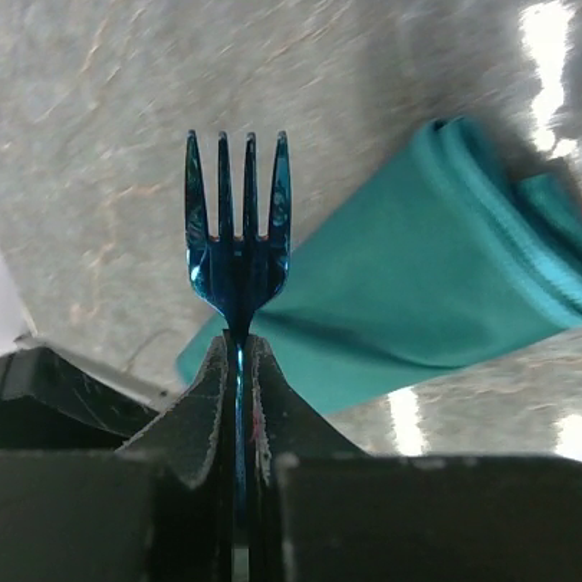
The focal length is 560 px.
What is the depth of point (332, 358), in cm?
29.1
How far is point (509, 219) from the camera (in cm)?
19.3
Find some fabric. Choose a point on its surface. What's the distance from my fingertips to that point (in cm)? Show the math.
Where the fingertips would meet: pixel (243, 347), depth ≈ 14.9 cm
Fabric: pixel (449, 266), depth ≈ 22.1 cm
Forward = object depth - fingertip depth = 22.1 - 14.9 = 7.2 cm
Right of the fingertips ≈ 8.0 cm
Down from the fingertips ≈ -2.2 cm
Straight-line distance = √(forward² + right² + down²) = √(7.2² + 8.0² + (-2.2)²) = 11.0 cm
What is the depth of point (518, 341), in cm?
21.4
